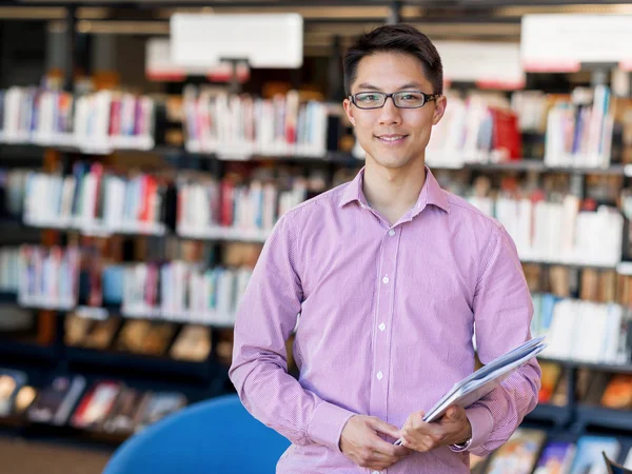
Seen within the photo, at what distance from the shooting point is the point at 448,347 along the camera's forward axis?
1799 mm

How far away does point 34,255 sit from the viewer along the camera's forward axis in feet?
18.3

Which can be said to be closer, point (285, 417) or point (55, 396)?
point (285, 417)

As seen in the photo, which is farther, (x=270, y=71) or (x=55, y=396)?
(x=270, y=71)

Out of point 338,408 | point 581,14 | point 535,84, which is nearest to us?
point 338,408

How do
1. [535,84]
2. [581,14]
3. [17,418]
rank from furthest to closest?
[535,84] → [17,418] → [581,14]

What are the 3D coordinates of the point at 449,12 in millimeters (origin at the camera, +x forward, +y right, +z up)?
(6242, 888, 1499)

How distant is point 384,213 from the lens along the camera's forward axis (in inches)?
74.2

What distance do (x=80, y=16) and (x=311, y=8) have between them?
184 cm

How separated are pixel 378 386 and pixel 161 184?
366cm

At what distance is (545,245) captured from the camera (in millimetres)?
4711

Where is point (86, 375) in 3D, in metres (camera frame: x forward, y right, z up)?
(5.64, -1.38, -0.83)

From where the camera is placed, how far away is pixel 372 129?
179 centimetres

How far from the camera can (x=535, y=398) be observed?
189cm

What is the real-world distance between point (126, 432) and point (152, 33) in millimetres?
4216

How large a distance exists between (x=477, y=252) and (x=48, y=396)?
422 centimetres

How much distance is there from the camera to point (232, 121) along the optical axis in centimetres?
518

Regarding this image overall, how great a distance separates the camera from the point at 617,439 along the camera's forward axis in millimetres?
4621

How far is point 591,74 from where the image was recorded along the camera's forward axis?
34.3 ft

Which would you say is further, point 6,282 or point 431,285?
point 6,282

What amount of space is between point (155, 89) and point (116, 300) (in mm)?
6576

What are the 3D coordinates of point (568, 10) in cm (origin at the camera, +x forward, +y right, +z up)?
(543, 146, 132)

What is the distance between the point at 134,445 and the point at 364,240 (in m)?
0.68
